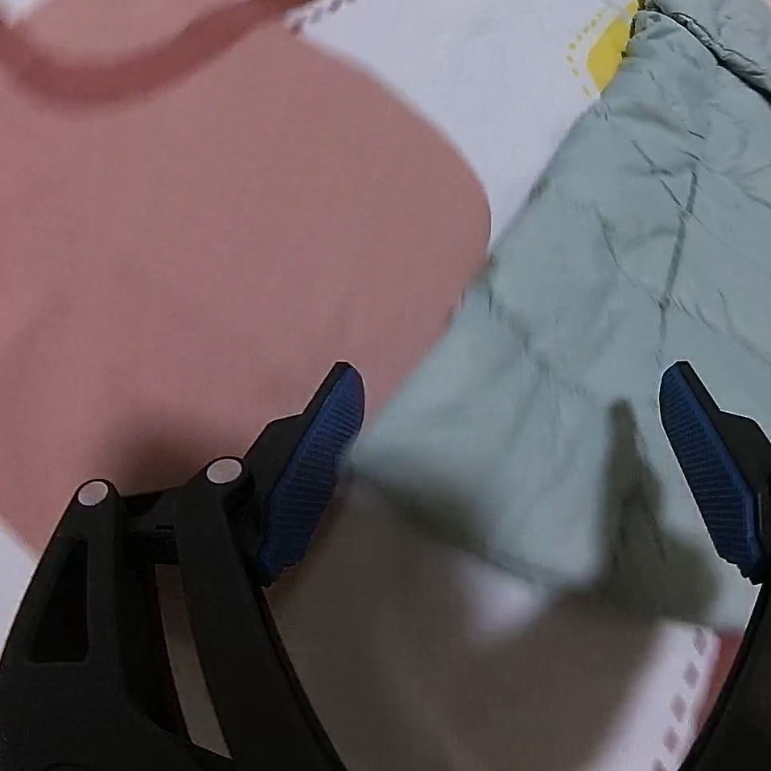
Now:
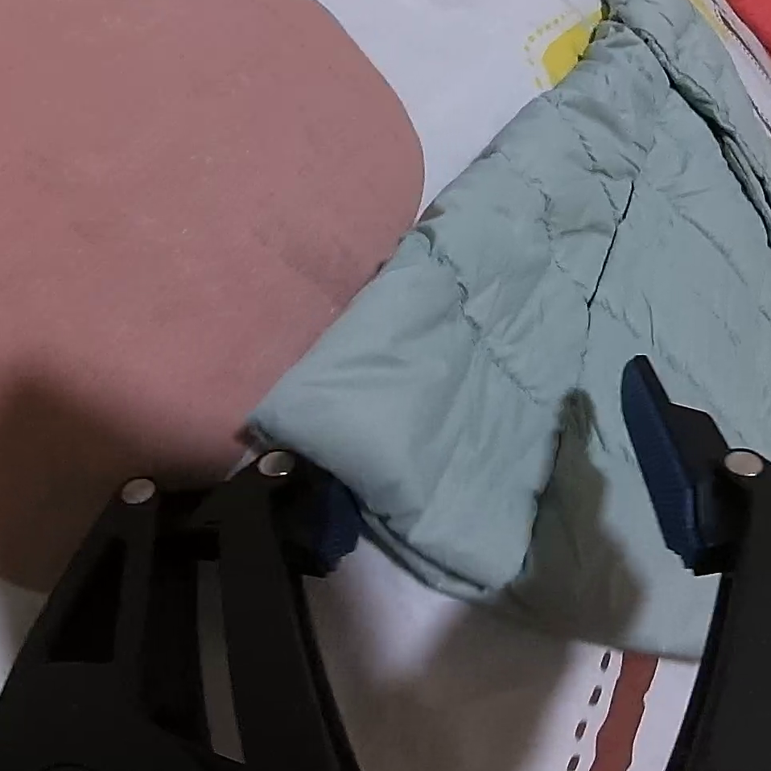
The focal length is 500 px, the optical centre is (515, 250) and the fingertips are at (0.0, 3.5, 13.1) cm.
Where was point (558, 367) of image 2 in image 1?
[634, 376]
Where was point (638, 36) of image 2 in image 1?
[677, 21]
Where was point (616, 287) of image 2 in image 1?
[687, 285]
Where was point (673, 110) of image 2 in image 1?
[724, 89]
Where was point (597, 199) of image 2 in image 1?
[659, 201]
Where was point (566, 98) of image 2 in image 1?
[613, 107]
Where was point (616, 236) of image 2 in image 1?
[684, 232]
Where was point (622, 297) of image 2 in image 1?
[695, 293]
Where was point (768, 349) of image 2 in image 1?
out of view
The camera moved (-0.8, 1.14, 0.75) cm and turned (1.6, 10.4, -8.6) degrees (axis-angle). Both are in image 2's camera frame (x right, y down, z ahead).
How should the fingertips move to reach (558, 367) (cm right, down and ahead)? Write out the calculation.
In image 1: (634, 376)
Lens distortion: too large to triangulate
Depth ~ 14.3 cm
Right of the camera = (x - centre x) * depth / focal length = (558 - 515) * 14.3 / 500 = 1.2 cm
Down from the camera = (y - centre y) * depth / focal length = (367 - 250) * 14.3 / 500 = 3.3 cm
Offset = (right, down, depth) - fingertips = (1.2, 3.3, 14.3) - (0.0, 3.5, 13.1) = (1.2, -0.2, 1.2) cm
Would the fingertips close on that exact spot? maybe
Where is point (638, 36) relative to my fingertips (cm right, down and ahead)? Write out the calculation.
In image 1: (677, 21)
Lens distortion: too large to triangulate
Depth ~ 27.6 cm
Right of the camera ~ 7.4 cm
Down from the camera ~ -12.9 cm
Offset = (right, down, depth) - fingertips = (7.4, -12.9, 27.6) - (0.0, 3.5, 13.1) = (7.4, -16.4, 14.5) cm
Would the fingertips close on that exact spot? no
